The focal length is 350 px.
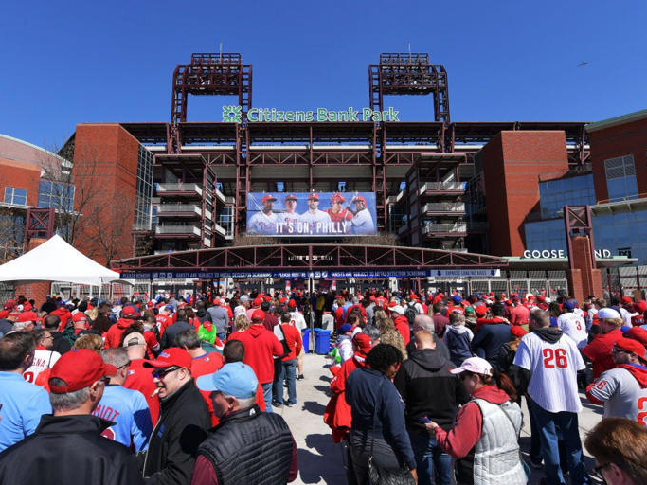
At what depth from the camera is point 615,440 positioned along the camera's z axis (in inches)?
65.6

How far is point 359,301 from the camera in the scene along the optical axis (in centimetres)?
1366

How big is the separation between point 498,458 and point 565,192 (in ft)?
170

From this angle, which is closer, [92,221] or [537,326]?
[537,326]

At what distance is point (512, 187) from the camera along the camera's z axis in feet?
154

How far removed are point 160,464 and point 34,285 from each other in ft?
70.5

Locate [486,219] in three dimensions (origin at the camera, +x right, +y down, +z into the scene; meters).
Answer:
(25.49, -3.64, 53.90)

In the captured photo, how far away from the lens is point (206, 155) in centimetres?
5863

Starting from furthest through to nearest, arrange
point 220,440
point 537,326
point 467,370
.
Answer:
1. point 537,326
2. point 467,370
3. point 220,440

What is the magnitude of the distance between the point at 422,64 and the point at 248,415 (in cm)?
7641

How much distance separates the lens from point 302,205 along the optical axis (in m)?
53.8

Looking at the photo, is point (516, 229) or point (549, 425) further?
point (516, 229)

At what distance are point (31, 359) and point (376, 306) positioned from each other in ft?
24.3

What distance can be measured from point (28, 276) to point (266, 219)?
139 feet

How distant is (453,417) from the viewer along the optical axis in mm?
3707

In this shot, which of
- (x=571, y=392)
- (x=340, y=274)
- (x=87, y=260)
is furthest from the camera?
(x=340, y=274)

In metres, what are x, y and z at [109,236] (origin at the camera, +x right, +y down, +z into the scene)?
(-24.55, -0.72, 40.00)

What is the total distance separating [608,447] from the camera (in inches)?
66.7

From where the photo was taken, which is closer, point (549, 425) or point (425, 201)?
point (549, 425)

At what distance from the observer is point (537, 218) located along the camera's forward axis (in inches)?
1783

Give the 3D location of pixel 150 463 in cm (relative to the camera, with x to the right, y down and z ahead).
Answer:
(-125, 159, 251)

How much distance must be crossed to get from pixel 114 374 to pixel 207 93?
2850 inches

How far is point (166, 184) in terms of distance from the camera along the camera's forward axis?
49222 mm
